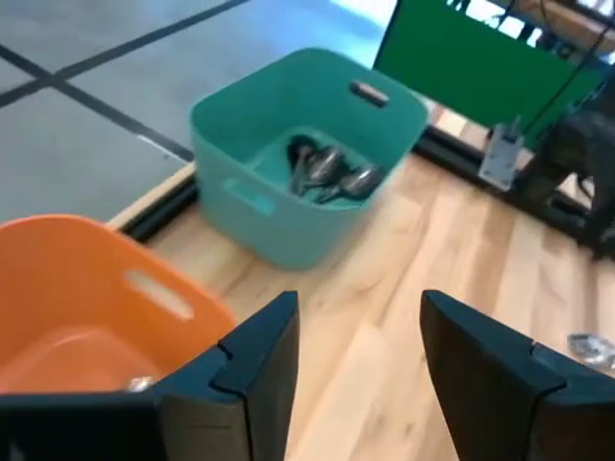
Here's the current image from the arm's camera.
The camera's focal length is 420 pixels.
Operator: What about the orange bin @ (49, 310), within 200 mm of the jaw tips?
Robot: no
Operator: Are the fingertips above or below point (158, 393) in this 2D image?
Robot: above
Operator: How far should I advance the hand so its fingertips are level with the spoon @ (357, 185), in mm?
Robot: 417
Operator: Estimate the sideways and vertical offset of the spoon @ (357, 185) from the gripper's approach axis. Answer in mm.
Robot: right 32; down 63
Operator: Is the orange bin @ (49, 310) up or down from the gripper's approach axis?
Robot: down
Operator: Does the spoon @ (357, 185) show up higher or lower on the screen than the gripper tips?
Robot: higher
